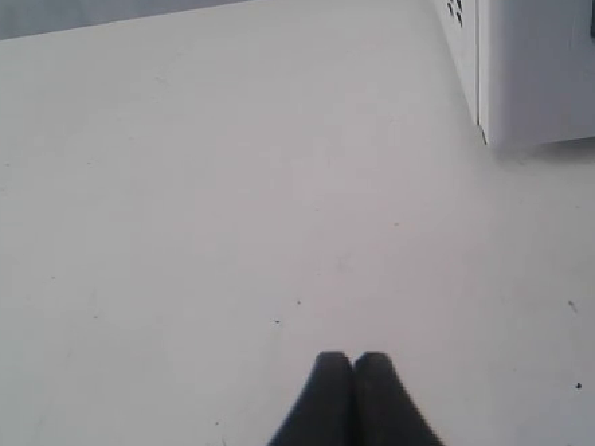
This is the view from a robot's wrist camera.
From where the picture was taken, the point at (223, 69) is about 61.3 centimetres away.
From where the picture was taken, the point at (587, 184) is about 40.4 centimetres away.
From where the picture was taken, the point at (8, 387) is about 35.1 centimetres away.
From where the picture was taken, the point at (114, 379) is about 34.0 centimetres away.
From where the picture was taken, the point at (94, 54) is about 69.0 centimetres away.
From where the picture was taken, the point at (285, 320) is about 35.2 centimetres away.
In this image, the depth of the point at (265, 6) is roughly 71.6 centimetres.
